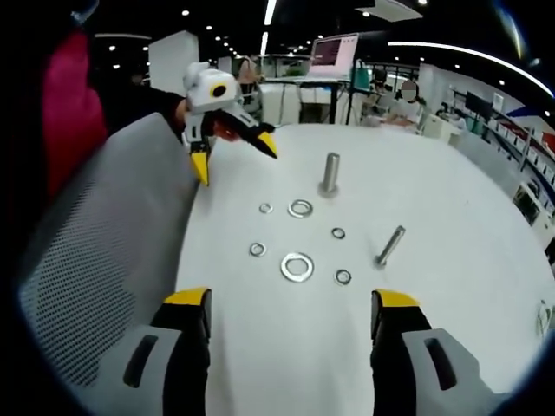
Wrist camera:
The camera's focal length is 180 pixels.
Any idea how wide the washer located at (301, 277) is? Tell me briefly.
That'd be about 1.4 inches.
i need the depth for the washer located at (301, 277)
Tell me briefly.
The camera is 7.2 inches from the washer located at (301, 277).
